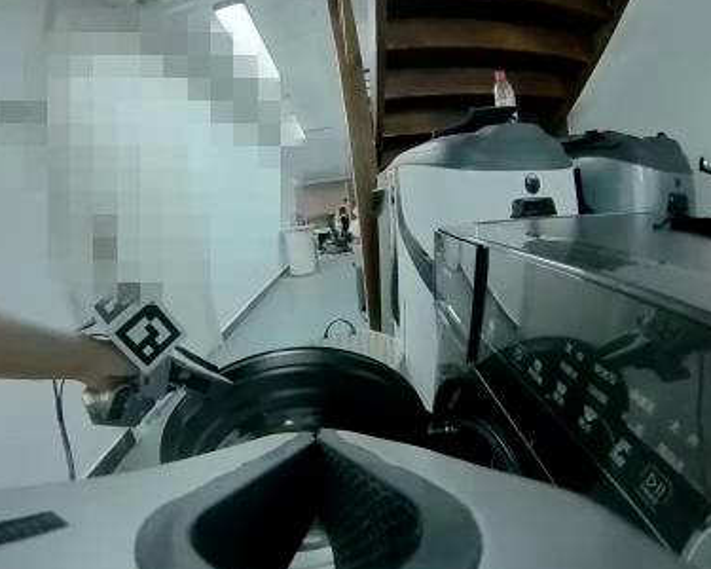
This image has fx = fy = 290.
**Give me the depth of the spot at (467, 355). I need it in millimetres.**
320 millimetres

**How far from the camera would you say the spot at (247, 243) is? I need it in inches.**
115.2 inches

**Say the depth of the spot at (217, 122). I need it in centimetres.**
236.6 centimetres

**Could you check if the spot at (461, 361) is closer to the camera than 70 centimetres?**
yes

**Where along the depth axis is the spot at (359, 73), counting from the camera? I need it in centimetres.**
151.7 centimetres

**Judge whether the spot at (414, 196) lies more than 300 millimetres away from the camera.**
yes

